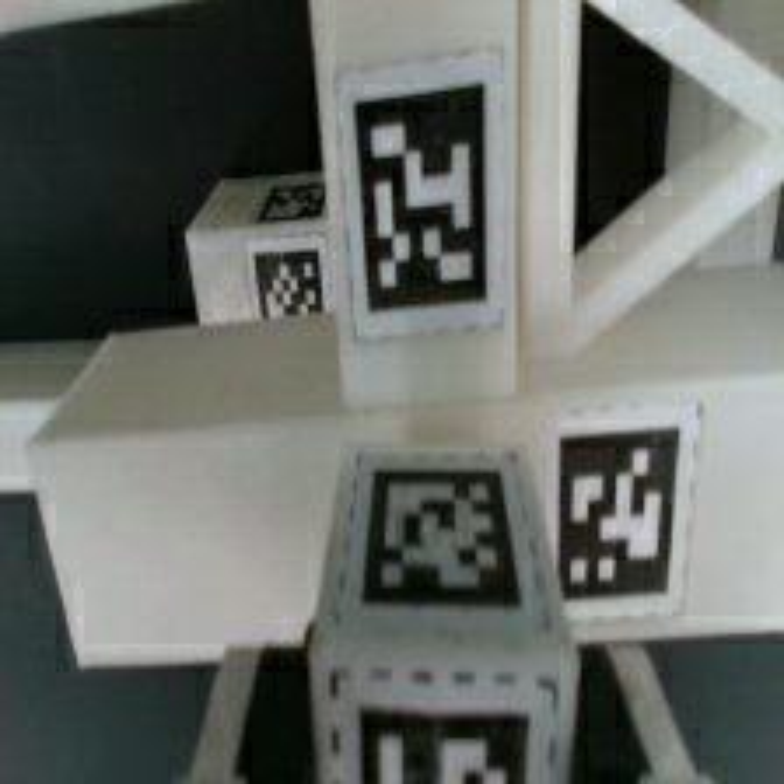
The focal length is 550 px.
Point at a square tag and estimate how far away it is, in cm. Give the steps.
Position in the image: (421, 141)
Opposite edges: (349, 200), (503, 191)
Apparent size = √((503 - 349)² + (200 - 191)²) = 154 px
Real size ≈ 2.4 cm
Distance = focal length × real size / apparent size = 550 × 2.4 / 154 = 8.6 cm
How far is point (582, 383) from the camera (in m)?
0.094
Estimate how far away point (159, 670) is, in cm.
24.9
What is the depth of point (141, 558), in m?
0.105
